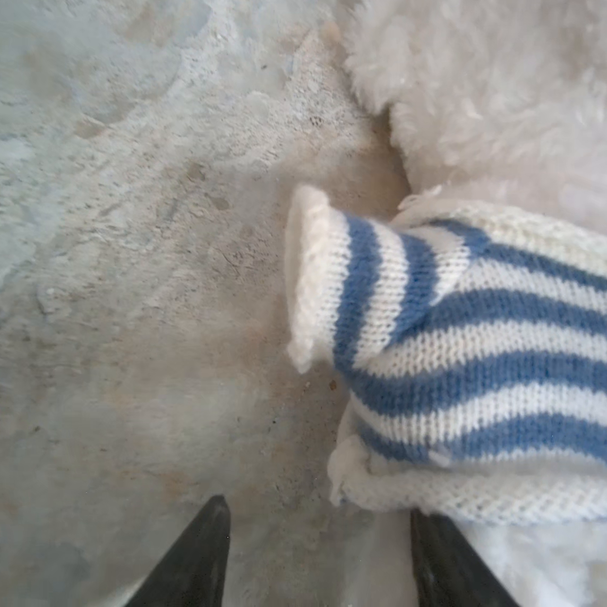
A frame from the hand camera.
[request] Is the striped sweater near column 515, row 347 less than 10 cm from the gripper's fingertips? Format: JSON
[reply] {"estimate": true}
